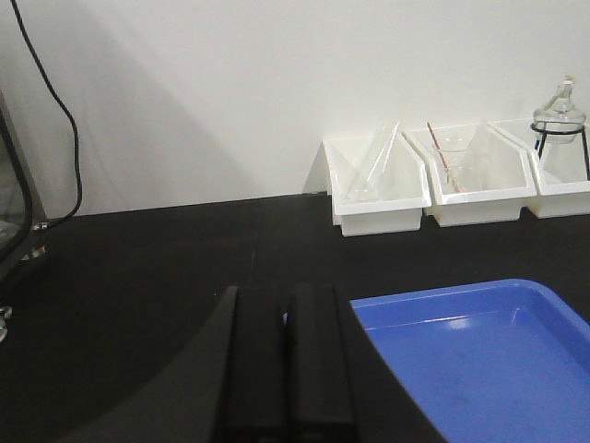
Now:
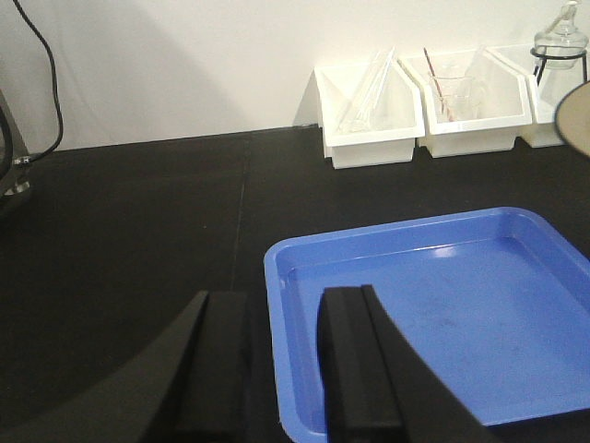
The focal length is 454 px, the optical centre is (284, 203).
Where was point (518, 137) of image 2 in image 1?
[524, 208]
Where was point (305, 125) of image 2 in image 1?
[314, 192]
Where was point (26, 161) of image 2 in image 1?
[44, 226]
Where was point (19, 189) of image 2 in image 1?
[35, 254]
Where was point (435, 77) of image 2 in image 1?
[439, 150]
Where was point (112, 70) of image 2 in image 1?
[132, 141]
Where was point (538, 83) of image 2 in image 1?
[540, 156]
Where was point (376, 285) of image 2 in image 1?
[387, 359]
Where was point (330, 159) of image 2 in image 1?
[339, 226]
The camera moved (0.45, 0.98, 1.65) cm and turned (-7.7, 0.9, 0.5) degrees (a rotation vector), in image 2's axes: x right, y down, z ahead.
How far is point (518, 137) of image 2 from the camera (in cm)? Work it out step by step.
Same point in image 1: (524, 208)
Lens distortion: small
Corrected for the turn = (524, 208) rotated by (7.7, -0.9, -0.5) degrees = (517, 145)
Shift in y = 145 - 137 = 8 px, too small to triangulate
Depth: about 76.8 cm
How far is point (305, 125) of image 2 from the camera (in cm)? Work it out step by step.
Same point in image 1: (314, 192)
Lens distortion: small
Corrected for the turn = (314, 192) rotated by (7.7, -0.9, -0.5) degrees = (307, 130)
Shift in y = 130 - 125 = 5 px, too small to triangulate
Depth: about 93.7 cm
